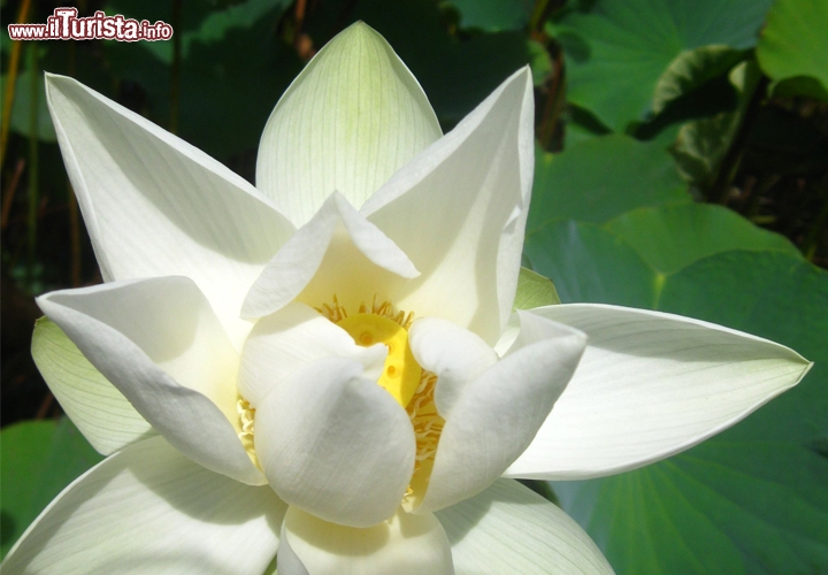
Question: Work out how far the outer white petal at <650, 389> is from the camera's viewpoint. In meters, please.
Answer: Roughly 0.272 meters from the viewpoint.

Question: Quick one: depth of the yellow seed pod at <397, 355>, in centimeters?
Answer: Around 28.7 centimeters.

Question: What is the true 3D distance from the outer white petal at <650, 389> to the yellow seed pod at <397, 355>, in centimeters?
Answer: Somewhere around 7.2 centimeters.

